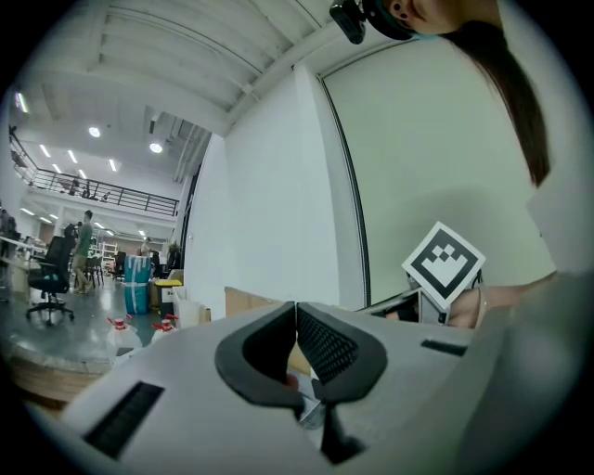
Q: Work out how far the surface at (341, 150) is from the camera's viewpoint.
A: 62 centimeters
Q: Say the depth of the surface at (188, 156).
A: 421 centimeters
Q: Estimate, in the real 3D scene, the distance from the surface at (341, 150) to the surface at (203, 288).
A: 150 centimeters
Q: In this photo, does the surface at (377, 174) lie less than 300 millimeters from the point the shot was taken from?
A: No
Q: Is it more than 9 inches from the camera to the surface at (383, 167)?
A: Yes
